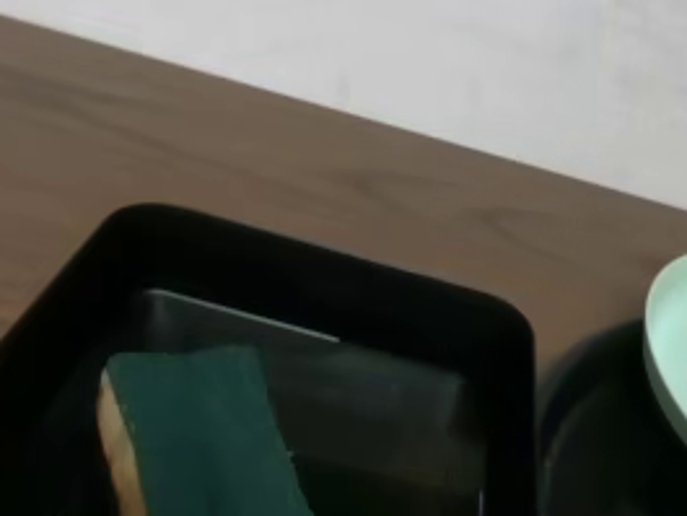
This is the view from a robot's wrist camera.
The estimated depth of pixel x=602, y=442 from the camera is 14.6 inches.
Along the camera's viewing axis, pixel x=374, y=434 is 13.7 inches out.
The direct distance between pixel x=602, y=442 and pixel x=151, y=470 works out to 8.1 inches.
